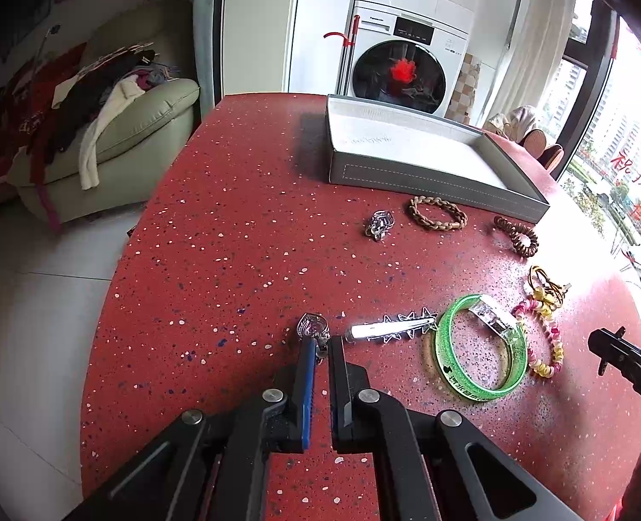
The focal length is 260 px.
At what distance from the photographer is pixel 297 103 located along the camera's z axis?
15.93 inches

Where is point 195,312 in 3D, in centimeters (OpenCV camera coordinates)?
(-7.9, 3.2, 15.0)

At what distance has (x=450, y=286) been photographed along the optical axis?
0.594ft

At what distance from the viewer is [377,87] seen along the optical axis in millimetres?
1101

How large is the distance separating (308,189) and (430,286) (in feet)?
0.44

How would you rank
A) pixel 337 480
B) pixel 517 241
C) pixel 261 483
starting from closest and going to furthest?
pixel 261 483
pixel 337 480
pixel 517 241

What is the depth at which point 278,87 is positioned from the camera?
88.6 centimetres

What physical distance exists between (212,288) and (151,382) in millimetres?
74

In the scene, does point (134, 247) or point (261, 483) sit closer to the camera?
point (261, 483)

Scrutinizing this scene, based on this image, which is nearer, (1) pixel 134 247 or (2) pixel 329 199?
(1) pixel 134 247

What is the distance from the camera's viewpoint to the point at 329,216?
21.4cm

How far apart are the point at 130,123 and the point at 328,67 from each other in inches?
37.55

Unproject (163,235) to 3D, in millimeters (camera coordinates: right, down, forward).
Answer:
(-128, -22, 187)

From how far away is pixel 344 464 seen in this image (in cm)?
10.2

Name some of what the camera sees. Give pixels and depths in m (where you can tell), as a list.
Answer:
- green bangle (482,348)
- small silver ring (314,326)
- silver star hair clip (390,329): 0.147 m
- red speckled table (218,263): 0.175 m

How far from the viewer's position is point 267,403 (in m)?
0.07

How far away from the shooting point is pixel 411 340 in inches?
5.90

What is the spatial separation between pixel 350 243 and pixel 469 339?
112 millimetres
